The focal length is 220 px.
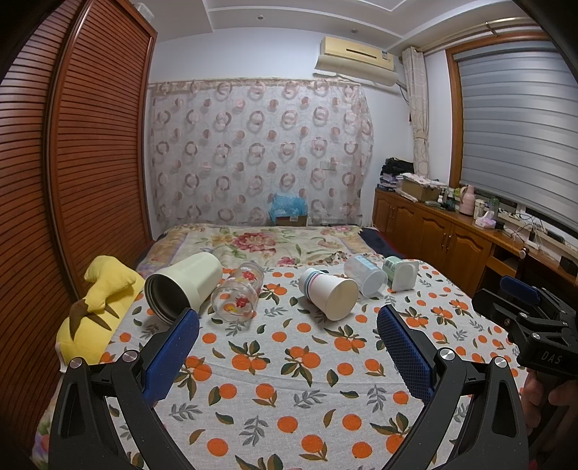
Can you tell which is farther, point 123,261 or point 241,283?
point 123,261

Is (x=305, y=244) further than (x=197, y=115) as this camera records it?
No

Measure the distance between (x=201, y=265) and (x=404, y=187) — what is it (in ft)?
6.671

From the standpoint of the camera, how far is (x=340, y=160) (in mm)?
2143

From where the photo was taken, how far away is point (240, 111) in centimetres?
184.4

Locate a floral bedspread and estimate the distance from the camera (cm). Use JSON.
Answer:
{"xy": [260, 242], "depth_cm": 133.7}

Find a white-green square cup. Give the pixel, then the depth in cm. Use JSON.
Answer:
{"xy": [401, 273], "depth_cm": 40.3}

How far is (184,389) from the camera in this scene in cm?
20.0

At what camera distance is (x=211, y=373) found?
0.756 ft

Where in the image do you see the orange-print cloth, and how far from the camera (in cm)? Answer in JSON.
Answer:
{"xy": [289, 380], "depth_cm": 23.1}

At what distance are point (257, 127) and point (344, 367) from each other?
85.44 inches

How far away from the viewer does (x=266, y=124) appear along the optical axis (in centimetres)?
193.7

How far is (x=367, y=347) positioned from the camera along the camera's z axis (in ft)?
0.915

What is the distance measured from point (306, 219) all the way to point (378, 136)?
1257 millimetres

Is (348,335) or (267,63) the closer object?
(348,335)

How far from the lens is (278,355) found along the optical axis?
26.7 cm

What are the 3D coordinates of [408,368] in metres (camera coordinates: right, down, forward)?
(0.051, 0.052, 0.074)

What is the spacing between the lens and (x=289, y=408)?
0.636 feet

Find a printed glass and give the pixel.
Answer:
(238, 295)

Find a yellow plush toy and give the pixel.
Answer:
(98, 307)

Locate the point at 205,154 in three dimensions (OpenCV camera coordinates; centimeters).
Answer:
(-81.8, -90.2, 194.3)

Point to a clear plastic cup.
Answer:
[365, 277]

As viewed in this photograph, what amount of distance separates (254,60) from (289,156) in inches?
44.90
